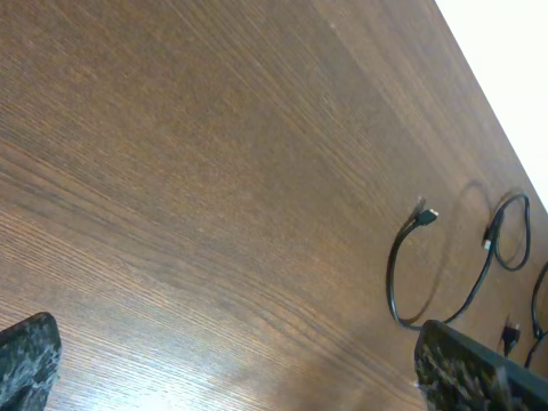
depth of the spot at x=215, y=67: 28.9 centimetres
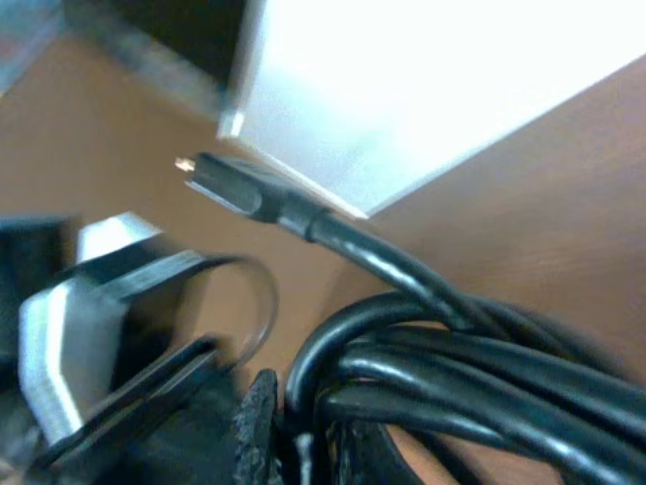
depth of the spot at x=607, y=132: 37.0 centimetres
